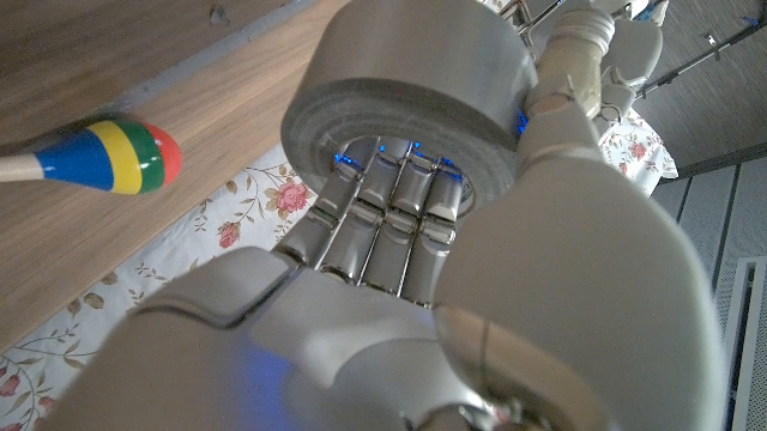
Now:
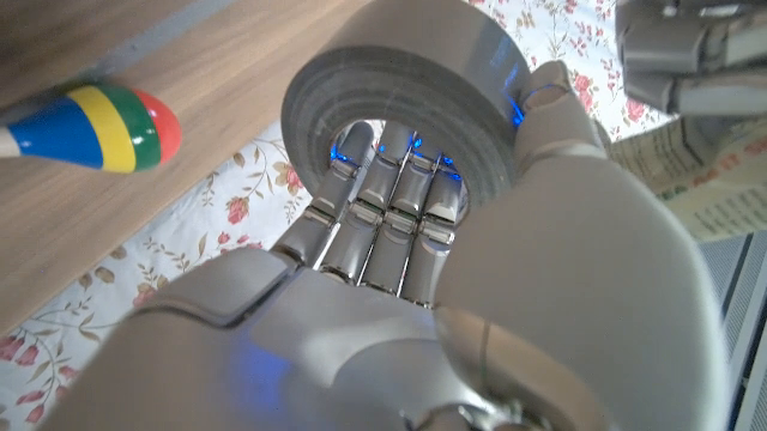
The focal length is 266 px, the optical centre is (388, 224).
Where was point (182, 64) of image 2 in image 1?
[186, 101]
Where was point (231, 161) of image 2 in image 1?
[224, 188]
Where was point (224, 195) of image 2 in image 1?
[216, 221]
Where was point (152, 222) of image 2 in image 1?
[145, 247]
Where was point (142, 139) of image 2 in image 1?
[148, 164]
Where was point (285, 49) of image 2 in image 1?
[278, 88]
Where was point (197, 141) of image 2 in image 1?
[193, 170]
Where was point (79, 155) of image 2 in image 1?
[93, 178]
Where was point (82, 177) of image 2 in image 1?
[87, 202]
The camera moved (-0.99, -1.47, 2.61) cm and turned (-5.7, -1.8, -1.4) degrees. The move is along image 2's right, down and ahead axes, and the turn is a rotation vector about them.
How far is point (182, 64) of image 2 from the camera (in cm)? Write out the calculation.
Same point in image 1: (186, 101)
Lens distortion: small, but non-square pixels can throw off triangulation
Estimated depth: about 23.5 cm
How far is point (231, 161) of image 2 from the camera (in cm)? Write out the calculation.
Same point in image 1: (224, 188)
Lens distortion: small
Corrected for the turn = (224, 188) rotated by (5.7, 1.8, 1.4) degrees = (234, 158)
Parallax in x = 234 - 231 = 3 px, too small to triangulate
Estimated depth: about 45.7 cm
